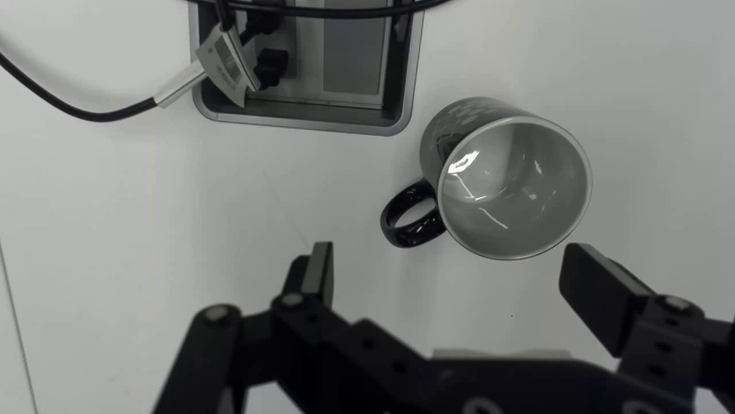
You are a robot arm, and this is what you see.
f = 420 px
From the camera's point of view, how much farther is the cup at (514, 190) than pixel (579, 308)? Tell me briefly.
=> In this image, the cup at (514, 190) is behind pixel (579, 308) by roughly 14.9 cm.
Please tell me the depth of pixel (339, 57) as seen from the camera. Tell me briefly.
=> The depth of pixel (339, 57) is 30.3 cm.
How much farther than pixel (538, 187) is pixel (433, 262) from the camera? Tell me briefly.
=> Along the optical axis, pixel (433, 262) is offset behind pixel (538, 187) by 7.7 cm.
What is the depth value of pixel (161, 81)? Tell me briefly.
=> Along the camera's viewing axis, pixel (161, 81) is 31.3 cm out.
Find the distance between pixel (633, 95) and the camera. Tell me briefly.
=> The z-distance from the camera to pixel (633, 95) is 29.8 cm.
